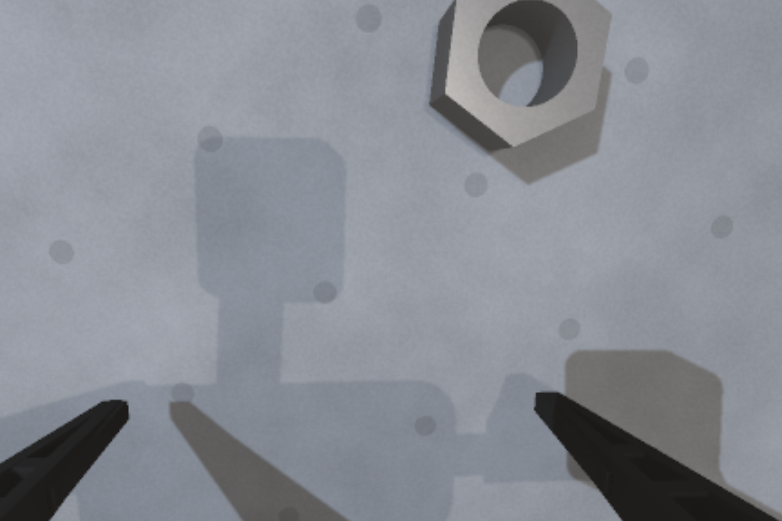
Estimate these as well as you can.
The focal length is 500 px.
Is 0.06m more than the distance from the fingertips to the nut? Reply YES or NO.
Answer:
NO.
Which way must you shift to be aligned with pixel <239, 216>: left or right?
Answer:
Left.
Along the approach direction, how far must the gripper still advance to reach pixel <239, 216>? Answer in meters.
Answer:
Roughly 0.017m.
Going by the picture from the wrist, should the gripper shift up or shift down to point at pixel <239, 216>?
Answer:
Up.
